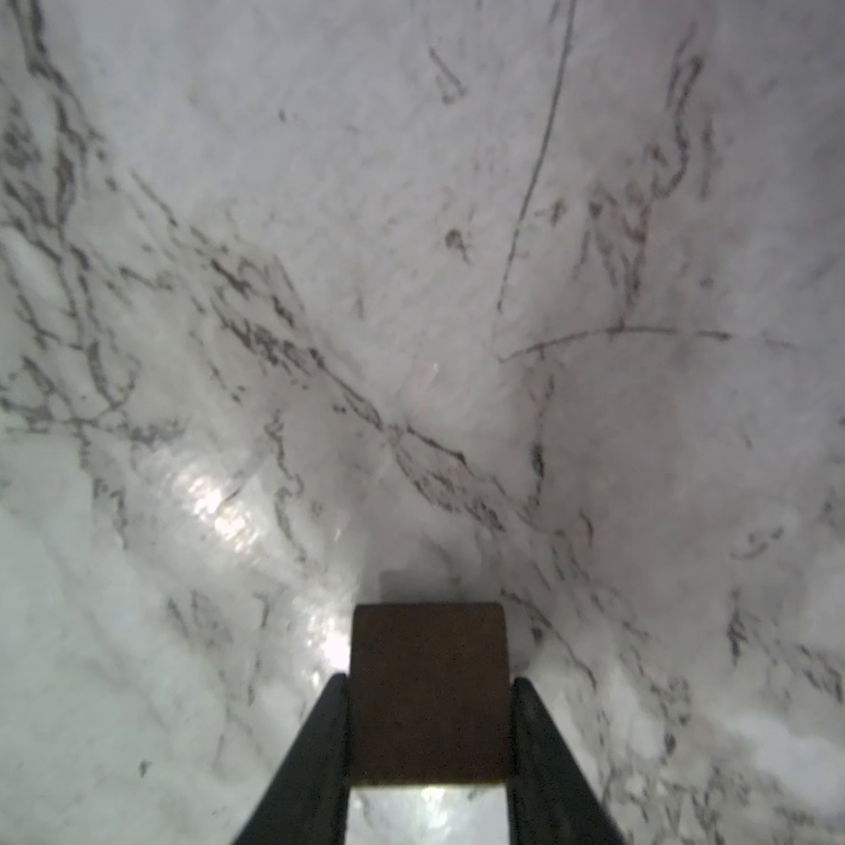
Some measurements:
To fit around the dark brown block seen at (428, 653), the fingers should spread 2.9 cm.
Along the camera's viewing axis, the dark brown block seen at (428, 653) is 8.8 cm out.
